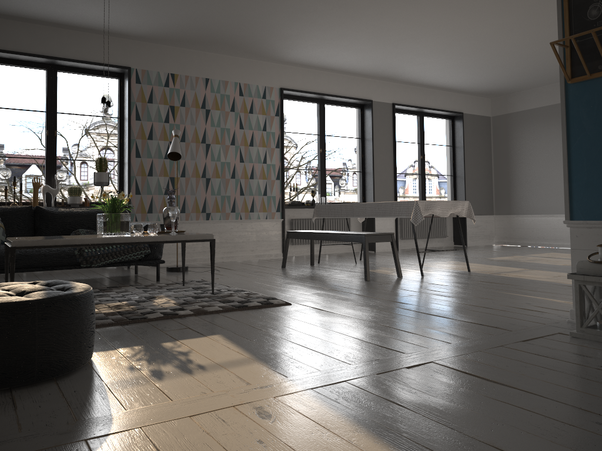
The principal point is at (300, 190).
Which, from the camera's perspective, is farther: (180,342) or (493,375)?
(180,342)

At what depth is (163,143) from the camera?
704 centimetres

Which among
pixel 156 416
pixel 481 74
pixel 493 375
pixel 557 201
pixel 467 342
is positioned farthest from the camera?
pixel 557 201

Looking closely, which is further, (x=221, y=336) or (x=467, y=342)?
(x=221, y=336)

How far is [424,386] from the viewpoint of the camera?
1.96 meters

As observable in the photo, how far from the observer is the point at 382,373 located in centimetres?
212

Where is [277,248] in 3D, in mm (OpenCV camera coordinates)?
(-352, 891, 7887)

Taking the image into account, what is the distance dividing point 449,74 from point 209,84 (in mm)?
4075

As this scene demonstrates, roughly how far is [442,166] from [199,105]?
49.5 m

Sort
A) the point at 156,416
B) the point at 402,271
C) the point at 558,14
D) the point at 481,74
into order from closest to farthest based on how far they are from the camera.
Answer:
the point at 156,416 → the point at 558,14 → the point at 402,271 → the point at 481,74

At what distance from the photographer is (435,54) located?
768 cm

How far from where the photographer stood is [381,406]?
1.75 meters

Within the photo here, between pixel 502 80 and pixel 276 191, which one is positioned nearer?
pixel 276 191

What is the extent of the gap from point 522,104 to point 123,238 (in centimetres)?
865

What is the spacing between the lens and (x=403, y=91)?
943cm

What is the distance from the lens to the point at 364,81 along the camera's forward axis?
895 cm

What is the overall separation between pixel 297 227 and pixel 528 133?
5.00 meters

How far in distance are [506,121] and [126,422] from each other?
10.1 meters

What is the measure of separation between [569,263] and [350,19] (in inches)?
160

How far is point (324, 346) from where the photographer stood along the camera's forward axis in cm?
257

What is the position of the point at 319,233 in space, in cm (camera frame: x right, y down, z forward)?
(21, 49, 582)

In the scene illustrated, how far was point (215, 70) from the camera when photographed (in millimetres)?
7492

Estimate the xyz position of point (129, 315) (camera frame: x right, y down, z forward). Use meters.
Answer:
(-1.11, 0.81, 3.36)
